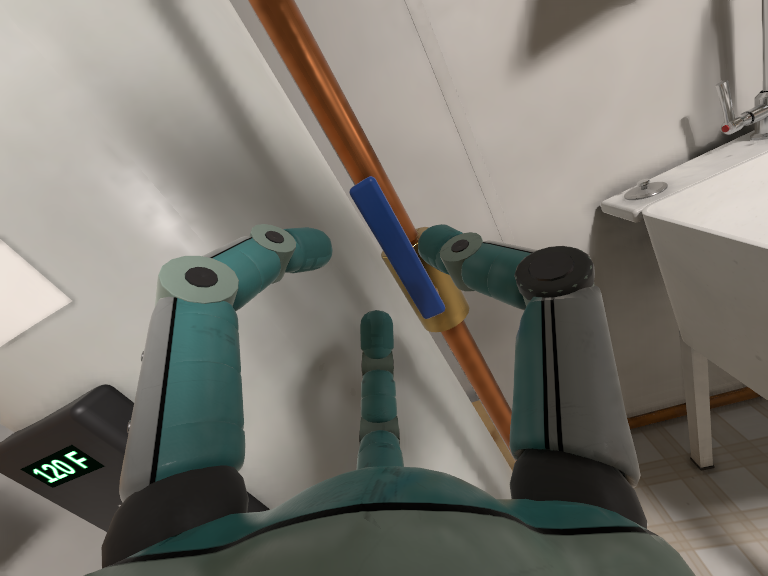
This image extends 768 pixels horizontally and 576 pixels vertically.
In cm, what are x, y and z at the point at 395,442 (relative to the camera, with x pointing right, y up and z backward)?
(0.5, -6.6, -11.8)

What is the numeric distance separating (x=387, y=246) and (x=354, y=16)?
645 mm

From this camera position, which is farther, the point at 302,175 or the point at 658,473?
the point at 658,473

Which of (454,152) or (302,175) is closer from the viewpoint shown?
(302,175)

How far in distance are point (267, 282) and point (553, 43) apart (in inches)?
29.74

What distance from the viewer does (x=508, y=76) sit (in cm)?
57.2

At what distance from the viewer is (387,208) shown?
15.0 centimetres

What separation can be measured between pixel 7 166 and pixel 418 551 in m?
0.306

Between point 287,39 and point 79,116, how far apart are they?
0.166 m

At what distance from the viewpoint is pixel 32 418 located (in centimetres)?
23.3

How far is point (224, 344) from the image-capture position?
62 millimetres

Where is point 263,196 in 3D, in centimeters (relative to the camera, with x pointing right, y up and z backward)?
(-11.5, 8.8, -26.6)

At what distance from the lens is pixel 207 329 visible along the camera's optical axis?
0.062m

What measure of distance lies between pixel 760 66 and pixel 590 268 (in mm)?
931

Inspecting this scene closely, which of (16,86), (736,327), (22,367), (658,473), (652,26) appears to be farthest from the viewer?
(658,473)

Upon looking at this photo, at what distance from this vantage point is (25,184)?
182 mm

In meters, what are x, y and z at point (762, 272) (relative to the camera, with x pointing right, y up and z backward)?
(0.507, 0.021, -0.372)

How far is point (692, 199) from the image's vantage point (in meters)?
0.533

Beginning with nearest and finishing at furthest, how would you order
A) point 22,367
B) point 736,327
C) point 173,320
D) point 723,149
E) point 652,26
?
1. point 173,320
2. point 22,367
3. point 736,327
4. point 652,26
5. point 723,149

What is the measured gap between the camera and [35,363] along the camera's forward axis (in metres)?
0.210

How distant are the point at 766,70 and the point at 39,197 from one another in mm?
1011

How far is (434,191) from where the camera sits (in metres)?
0.682

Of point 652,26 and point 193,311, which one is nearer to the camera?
point 193,311
